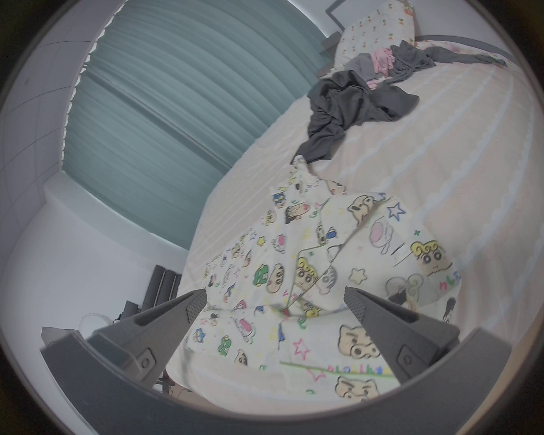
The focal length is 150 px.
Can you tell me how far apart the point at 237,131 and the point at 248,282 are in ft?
4.668

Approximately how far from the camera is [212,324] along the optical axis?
0.290 meters

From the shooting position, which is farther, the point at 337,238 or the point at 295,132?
the point at 295,132

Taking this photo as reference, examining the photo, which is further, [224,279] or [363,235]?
[224,279]

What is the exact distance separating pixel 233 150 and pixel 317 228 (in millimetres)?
1442

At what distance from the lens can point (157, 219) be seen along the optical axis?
1.807m

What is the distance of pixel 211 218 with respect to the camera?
0.875 metres

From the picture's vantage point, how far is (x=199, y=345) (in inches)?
11.12

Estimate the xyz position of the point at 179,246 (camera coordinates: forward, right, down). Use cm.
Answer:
(225.0, -158.7, 49.8)

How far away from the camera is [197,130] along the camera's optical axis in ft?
4.015

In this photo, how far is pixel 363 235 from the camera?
184 millimetres

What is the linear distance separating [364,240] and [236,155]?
59.92 inches

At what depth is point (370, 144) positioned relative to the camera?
0.802ft

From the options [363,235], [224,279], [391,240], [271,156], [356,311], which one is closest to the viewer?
[356,311]

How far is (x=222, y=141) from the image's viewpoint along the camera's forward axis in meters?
1.333

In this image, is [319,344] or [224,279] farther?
[224,279]

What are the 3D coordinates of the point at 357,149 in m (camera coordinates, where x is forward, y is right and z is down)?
(0.265, 0.180, -0.144)

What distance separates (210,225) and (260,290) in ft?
2.097

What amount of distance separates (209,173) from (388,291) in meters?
1.737

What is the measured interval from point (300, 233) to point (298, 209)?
0.058 meters

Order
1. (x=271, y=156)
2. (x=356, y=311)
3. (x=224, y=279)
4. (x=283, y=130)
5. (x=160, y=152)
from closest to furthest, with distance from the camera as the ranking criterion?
1. (x=356, y=311)
2. (x=224, y=279)
3. (x=271, y=156)
4. (x=283, y=130)
5. (x=160, y=152)

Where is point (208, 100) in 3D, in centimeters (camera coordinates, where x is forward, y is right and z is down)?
(105.8, -58.7, -108.0)

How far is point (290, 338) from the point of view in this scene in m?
0.155
